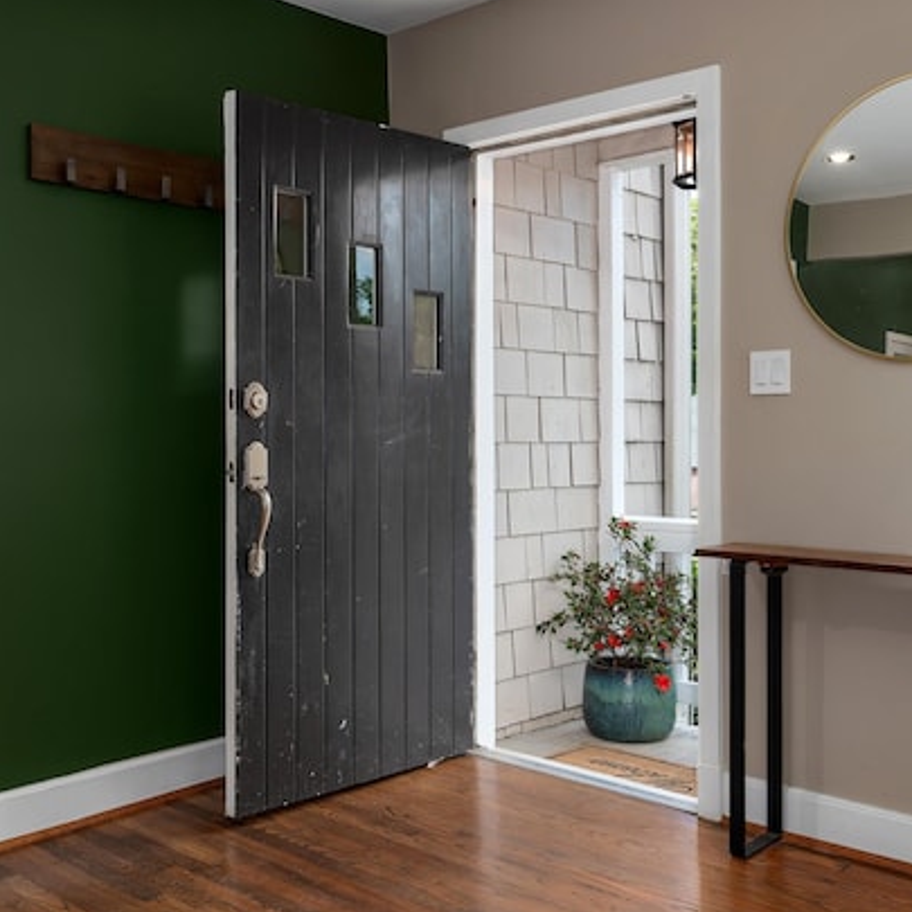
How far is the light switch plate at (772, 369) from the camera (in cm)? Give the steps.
Edge pixels: (770, 349), (770, 395)
Physical size ≈ 12.9 cm
Apparent size = 395 − 349 = 46 px
Focal length ≈ 1130 px
Depth = focal length × physical size / apparent size = 1130 × 12.9 / 46 = 316.9 cm
